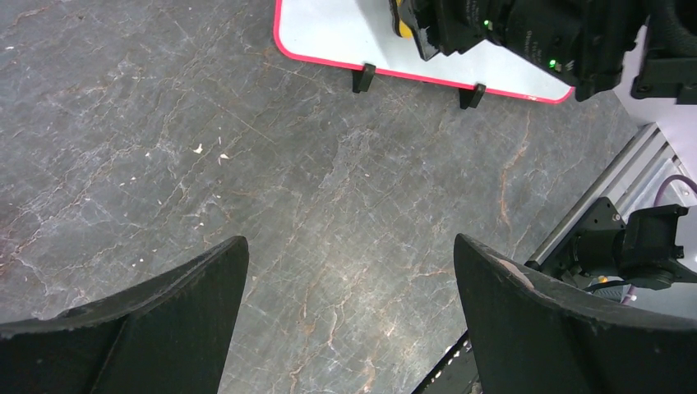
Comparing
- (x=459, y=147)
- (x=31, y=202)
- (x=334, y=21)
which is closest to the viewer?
(x=31, y=202)

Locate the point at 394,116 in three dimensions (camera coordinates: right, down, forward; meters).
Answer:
(0.051, -0.101, 0.442)

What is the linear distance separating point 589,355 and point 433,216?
380 millimetres

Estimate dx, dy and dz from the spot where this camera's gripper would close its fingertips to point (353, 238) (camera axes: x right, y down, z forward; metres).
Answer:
(0.002, 0.027, 0.251)

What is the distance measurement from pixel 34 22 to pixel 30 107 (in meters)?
0.082

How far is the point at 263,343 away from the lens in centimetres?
35.2

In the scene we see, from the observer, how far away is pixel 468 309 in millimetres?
129

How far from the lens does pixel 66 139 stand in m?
0.320

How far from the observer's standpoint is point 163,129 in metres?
0.350

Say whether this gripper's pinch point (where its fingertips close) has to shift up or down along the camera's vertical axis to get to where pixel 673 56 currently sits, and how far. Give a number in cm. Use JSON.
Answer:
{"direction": "up", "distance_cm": 8.6}

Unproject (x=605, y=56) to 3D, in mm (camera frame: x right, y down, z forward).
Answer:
(138, -78, 193)

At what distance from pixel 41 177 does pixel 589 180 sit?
2.241 ft

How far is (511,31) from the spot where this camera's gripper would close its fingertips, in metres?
0.173

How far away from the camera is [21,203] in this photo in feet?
0.993

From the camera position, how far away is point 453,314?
0.428 meters

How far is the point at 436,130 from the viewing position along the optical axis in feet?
1.510

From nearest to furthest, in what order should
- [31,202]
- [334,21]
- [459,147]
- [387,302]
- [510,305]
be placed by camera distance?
1. [510,305]
2. [31,202]
3. [334,21]
4. [387,302]
5. [459,147]

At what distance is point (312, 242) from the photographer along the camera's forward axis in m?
0.384

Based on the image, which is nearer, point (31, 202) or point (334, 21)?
point (31, 202)

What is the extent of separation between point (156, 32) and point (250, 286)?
27.7 centimetres

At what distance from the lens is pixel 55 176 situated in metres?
0.313

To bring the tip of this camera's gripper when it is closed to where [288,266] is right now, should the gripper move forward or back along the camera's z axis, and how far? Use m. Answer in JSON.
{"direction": "forward", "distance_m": 0.222}

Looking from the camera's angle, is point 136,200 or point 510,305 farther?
point 136,200

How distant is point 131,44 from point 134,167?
125mm

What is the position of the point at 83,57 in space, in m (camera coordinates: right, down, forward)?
(-0.258, -0.134, 0.335)

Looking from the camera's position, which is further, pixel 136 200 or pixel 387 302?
pixel 387 302

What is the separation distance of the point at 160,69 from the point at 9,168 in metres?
0.155
